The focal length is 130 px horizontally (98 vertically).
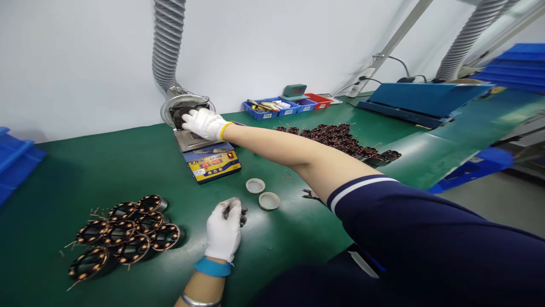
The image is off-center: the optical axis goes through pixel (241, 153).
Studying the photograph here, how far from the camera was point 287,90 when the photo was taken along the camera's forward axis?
0.802 m

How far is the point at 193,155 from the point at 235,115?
0.502 m

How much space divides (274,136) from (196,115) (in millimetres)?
201

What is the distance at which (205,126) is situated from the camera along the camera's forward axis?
30.3cm

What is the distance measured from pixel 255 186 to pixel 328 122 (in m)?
0.687

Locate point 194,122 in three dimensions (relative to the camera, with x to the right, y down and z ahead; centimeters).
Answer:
(-11.0, -9.6, 31.1)

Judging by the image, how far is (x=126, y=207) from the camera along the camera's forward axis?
0.307 metres

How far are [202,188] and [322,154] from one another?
1.099 ft

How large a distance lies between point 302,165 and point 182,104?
40.6 cm

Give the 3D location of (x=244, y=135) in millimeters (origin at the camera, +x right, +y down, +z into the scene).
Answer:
(6, -46, 254)

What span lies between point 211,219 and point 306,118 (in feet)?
2.569

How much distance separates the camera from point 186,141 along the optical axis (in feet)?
1.312

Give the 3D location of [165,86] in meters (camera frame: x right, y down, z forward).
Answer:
(-0.284, -0.332, 0.491)

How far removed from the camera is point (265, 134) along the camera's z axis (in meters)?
0.230

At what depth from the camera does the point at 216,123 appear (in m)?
0.298

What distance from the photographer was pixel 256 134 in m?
0.240

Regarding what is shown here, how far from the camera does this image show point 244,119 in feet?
2.337

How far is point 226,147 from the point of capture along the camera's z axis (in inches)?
15.17
